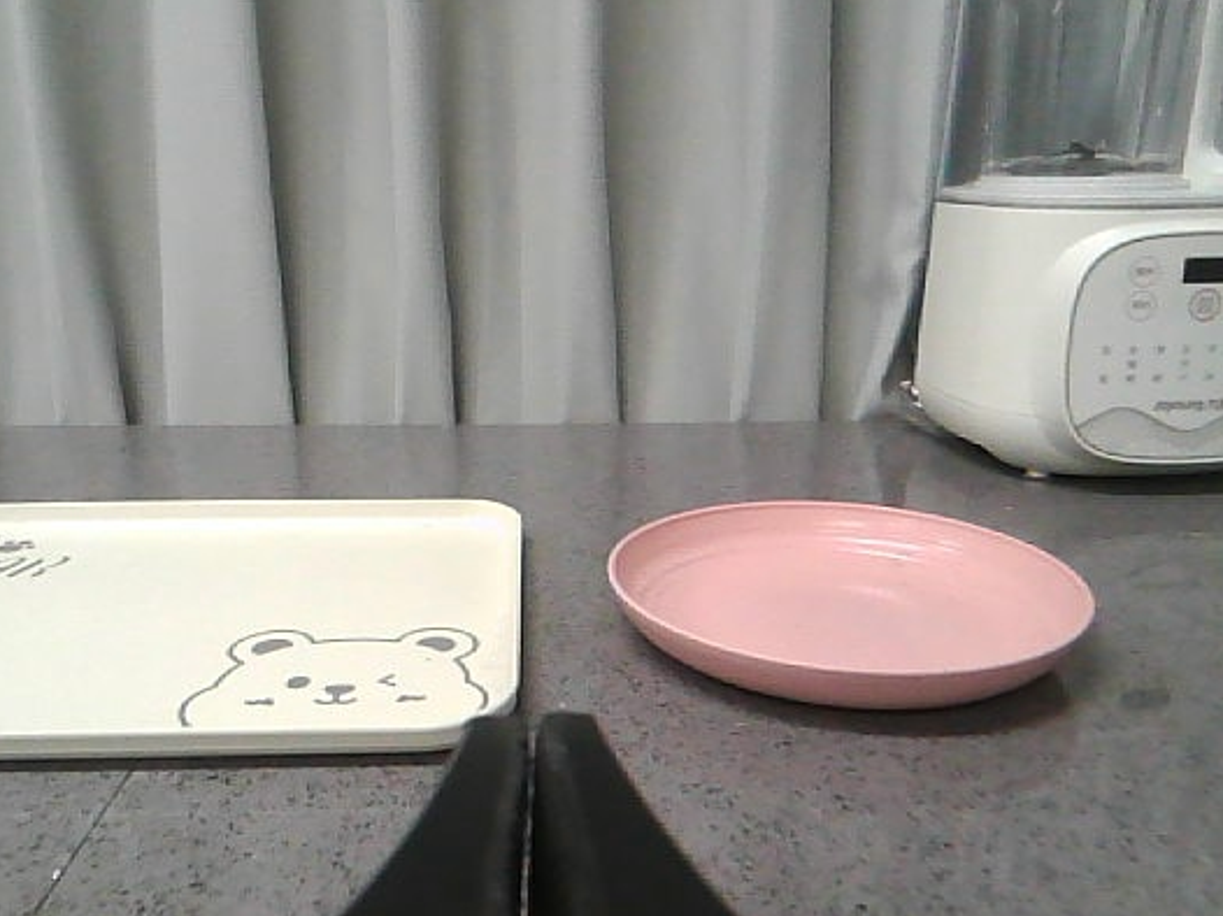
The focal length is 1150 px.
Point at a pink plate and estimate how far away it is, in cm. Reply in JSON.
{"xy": [847, 605], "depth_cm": 51.0}
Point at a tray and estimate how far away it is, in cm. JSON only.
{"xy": [31, 628], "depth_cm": 50.7}
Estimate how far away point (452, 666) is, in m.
0.460
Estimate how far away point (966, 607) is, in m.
0.501
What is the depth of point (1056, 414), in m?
0.678
